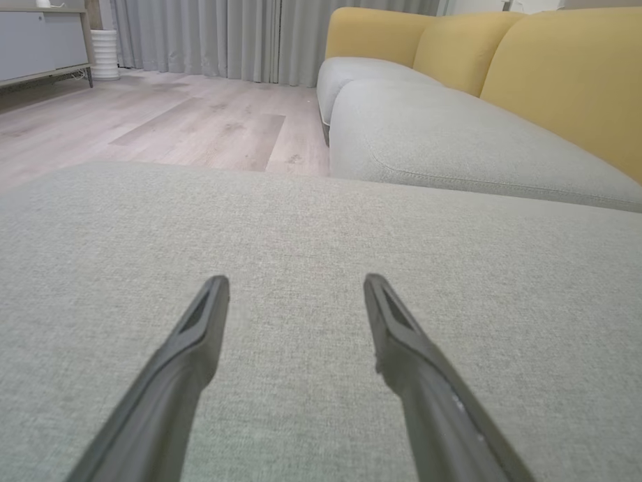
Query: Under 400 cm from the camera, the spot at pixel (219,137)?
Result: yes
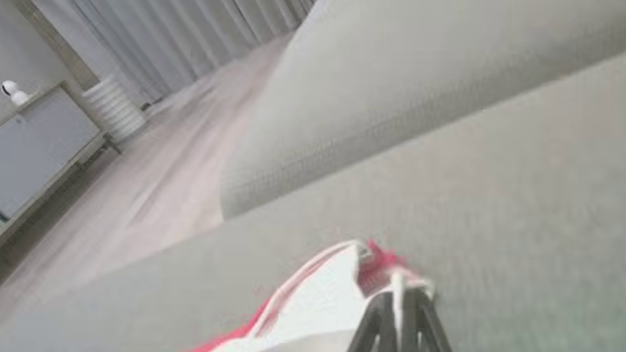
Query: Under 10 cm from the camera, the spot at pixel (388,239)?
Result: no
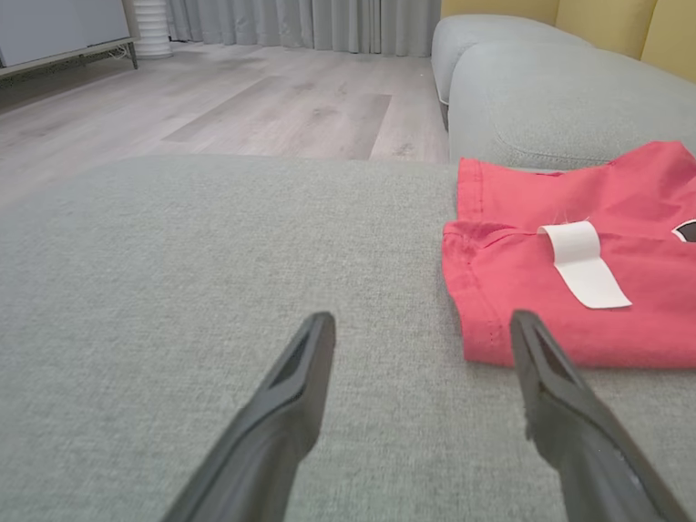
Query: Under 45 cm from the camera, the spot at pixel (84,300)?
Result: yes
